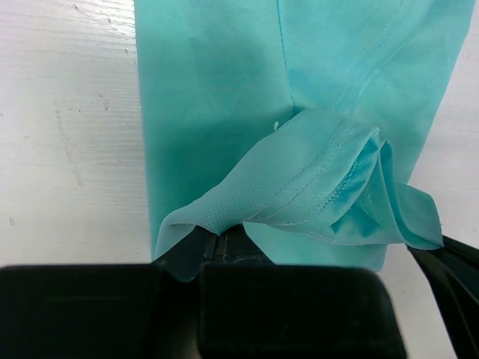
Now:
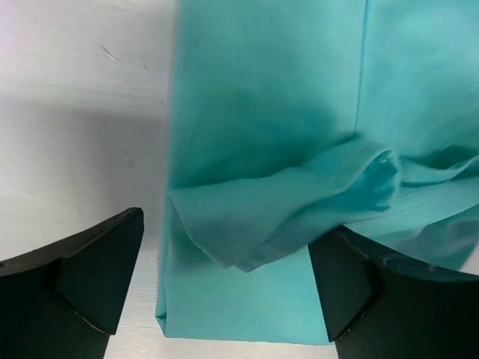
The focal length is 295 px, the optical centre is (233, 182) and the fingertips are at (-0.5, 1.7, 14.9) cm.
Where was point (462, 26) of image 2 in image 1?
out of view
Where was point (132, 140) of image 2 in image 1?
[106, 85]
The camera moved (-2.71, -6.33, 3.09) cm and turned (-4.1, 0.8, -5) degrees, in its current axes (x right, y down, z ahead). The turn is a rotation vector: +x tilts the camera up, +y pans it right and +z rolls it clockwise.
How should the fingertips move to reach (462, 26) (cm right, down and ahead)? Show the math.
Match in image 1: out of view, so can't triangulate
Estimated depth ~ 13.8 cm
Right of the camera = (x - centre x) * depth / focal length = (462 - 233) * 13.8 / 295 = 10.7 cm
Down from the camera = (y - centre y) * depth / focal length = (26 - 182) * 13.8 / 295 = -7.3 cm
From the fingertips = (right, down, depth) - fingertips = (10.7, -7.3, 13.8) - (-0.5, 1.7, 14.9) = (11.2, -9.0, -1.1) cm
Between the fingers? no
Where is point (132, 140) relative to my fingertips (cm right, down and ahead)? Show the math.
Match in image 1: (106, 85)
Lens distortion: small
Without the rotation = (106, 85) rotated by (4.1, -0.8, 5) degrees = (108, 49)
Parallax in y = 49 - 140 = -91 px
Pixels from centre = 49 - 182 = -133 px
Depth = (focal length * move down - pixels from centre * move ahead) / parallax = (295 * (-6.33) - (-133) * 3.09) / (-91) = (-1867.35 - (-410.97)) / (-91) = -1456.38 / (-91) = 16.0 cm
Right of the camera = (x - centre x) * depth / focal length = (132 - 233) * 16.0 / 295 = -5.5 cm
Down from the camera = (y - centre y) * depth / focal length = (140 - 182) * 16.0 / 295 = -2.3 cm
From the fingertips = (right, down, depth) - fingertips = (-5.5, -2.3, 16.0) - (-0.5, 1.7, 14.9) = (-5.0, -4.0, 1.1) cm
Between the fingers? no
